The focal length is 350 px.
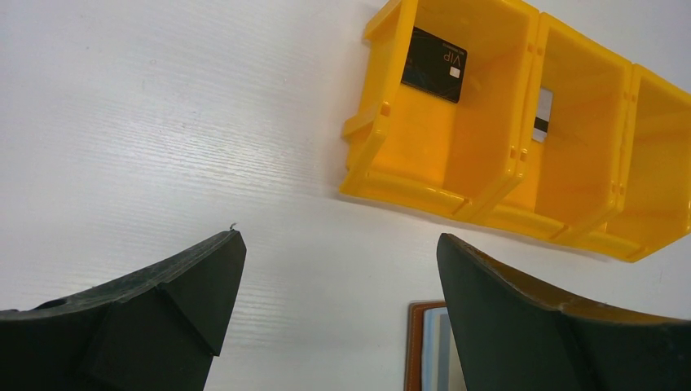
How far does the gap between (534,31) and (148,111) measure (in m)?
0.301

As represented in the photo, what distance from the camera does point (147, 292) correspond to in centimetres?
8.2

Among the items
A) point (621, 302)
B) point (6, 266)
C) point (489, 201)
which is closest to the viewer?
point (6, 266)

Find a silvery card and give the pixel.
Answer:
(543, 112)

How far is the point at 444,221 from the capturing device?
1.118 feet

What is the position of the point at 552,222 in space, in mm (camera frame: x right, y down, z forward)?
(193, 22, 334)

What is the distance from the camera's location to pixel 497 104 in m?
0.293

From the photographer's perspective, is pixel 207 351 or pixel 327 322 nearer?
pixel 207 351

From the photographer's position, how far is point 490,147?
0.290m

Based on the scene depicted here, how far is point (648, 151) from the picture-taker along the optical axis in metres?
0.399

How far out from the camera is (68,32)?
9.16 inches

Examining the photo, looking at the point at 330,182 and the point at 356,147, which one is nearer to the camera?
the point at 356,147

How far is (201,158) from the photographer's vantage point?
262 millimetres

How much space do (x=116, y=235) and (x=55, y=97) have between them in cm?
9.8

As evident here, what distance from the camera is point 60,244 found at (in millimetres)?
230

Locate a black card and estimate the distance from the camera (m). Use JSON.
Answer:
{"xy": [433, 63], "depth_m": 0.326}

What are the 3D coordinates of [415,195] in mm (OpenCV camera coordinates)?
(52, -3, 285)

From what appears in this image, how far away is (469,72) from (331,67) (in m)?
0.135

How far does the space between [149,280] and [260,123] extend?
0.205 meters
